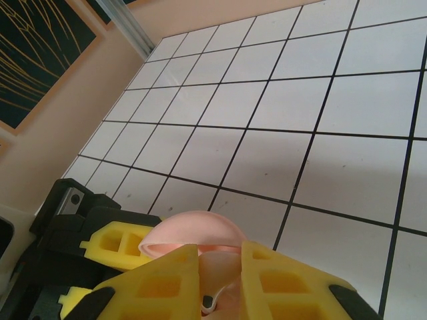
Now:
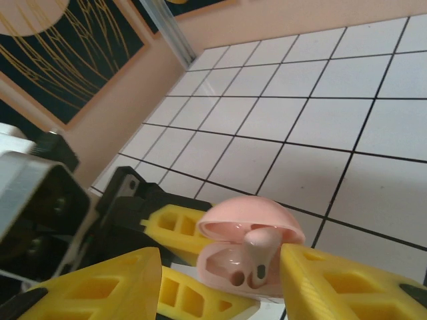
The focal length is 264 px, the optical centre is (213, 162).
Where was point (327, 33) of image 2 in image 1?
[284, 13]
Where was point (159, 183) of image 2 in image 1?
[119, 185]
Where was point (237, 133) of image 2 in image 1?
[198, 123]
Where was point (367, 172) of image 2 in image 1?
[329, 152]
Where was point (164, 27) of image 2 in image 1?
[116, 16]
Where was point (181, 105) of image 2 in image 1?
[141, 98]
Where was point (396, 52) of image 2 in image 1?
[351, 28]
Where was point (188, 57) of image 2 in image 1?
[146, 47]
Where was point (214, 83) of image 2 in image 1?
[174, 73]
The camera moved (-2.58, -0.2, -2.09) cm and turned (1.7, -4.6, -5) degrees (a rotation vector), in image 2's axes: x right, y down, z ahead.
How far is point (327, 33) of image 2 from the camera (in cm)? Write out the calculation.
Same point in image 1: (284, 13)
Lens distortion: small
Without the rotation = (284, 13) rotated by (-1.7, 4.6, 5) degrees = (319, 27)
Disparity in x = 319 - 327 = -8 px, too small to triangulate
Estimated depth ~ 52.9 cm
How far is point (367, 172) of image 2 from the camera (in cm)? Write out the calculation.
Same point in image 1: (329, 152)
Lens distortion: small
Without the rotation = (329, 152) rotated by (-1.7, 4.6, 5) degrees = (355, 171)
Disparity in x = 355 - 367 = -12 px
Pixels from centre = 355 - 213 = 142 px
Depth = (focal length * move right - pixels from centre * move ahead) / disparity = (264 * (-2.58) - 142 * (-2.09)) / (-12) = (-681.12 - (-296.78)) / (-12) = -384.34 / (-12) = 32.0 cm
